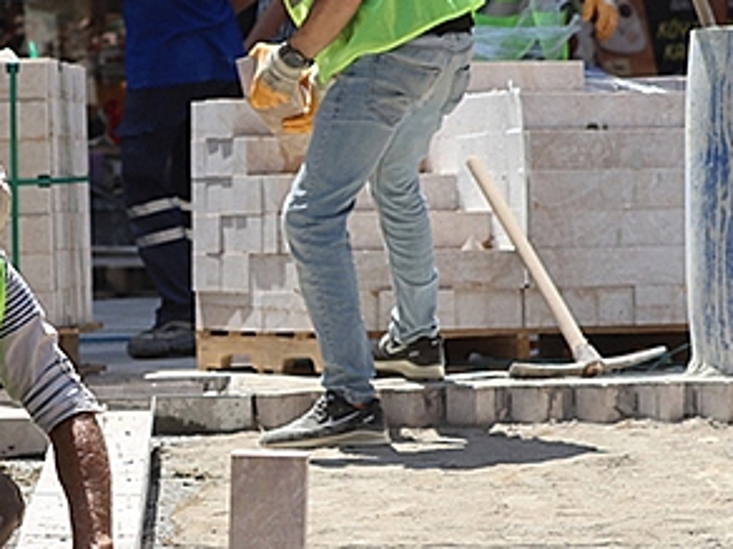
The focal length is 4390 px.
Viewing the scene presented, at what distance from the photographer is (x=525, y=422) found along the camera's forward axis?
1424cm

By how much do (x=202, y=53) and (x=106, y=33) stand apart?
22.4 ft

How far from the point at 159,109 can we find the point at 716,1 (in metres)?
2.76

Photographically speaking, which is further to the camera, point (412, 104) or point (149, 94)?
point (149, 94)

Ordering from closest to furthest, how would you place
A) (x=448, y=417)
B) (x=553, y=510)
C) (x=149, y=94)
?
(x=553, y=510)
(x=448, y=417)
(x=149, y=94)

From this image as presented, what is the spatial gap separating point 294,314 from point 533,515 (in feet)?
13.5

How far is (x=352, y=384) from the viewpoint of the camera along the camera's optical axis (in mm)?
13075

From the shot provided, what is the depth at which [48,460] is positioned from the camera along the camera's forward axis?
11435 mm

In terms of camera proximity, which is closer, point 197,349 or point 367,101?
point 367,101

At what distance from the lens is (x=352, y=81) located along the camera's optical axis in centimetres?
1273

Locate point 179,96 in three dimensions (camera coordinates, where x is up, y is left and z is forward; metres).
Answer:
(0.72, 0.75, 17.63)

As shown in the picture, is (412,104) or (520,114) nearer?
(412,104)

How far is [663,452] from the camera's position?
1306cm

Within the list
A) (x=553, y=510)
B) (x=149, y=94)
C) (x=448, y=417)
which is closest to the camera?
(x=553, y=510)

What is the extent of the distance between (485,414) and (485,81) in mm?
2342

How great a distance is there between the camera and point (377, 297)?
15411 mm

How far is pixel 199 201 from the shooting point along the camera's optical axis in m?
16.0

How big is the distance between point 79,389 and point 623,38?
15246mm

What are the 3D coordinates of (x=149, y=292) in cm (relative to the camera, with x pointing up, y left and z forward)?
(-10, 122, 2465)

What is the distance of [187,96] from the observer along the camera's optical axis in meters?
17.6

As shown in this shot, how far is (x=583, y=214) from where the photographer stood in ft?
51.2

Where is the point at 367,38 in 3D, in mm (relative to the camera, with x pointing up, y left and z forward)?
(672, -3, 12531)

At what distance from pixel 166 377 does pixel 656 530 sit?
4950 millimetres
